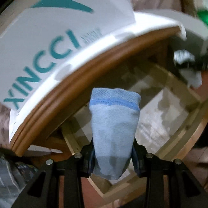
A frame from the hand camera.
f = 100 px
(1) Can I get the width of the folded blue underwear @ [114, 132]? Give it in inches. Just the number.
Solution: 1.7
